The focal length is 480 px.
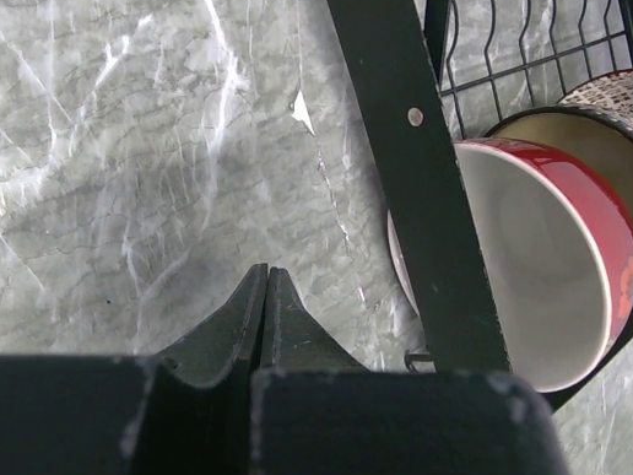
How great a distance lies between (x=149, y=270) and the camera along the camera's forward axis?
208 millimetres

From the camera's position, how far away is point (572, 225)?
17.2 centimetres

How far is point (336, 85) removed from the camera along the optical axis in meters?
0.26

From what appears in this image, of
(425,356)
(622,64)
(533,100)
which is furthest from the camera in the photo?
(622,64)

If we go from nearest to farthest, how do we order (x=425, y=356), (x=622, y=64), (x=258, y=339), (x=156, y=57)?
(x=258, y=339), (x=156, y=57), (x=425, y=356), (x=622, y=64)

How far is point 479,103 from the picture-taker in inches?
11.77

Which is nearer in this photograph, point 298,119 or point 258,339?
point 258,339

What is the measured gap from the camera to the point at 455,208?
21.0 cm

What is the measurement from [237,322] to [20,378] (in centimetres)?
6.5

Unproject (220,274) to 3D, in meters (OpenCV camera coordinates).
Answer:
(-0.046, 0.017, 0.226)

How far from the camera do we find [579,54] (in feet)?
1.14

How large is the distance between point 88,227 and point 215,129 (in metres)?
0.07

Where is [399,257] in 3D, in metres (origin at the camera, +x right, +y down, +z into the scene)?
(0.046, 0.011, 0.271)

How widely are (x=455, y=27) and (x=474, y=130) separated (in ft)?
0.21

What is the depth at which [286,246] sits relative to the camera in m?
0.24

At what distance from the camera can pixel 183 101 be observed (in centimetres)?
21.5

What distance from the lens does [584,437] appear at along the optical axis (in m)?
0.39

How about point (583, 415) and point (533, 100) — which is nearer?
point (533, 100)

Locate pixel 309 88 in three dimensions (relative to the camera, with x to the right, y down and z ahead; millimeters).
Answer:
(-4, -78, 251)

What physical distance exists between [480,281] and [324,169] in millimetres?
97

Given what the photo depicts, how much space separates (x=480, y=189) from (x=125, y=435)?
0.664 ft

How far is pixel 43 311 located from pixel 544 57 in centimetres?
33.6

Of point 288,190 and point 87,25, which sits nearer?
point 87,25
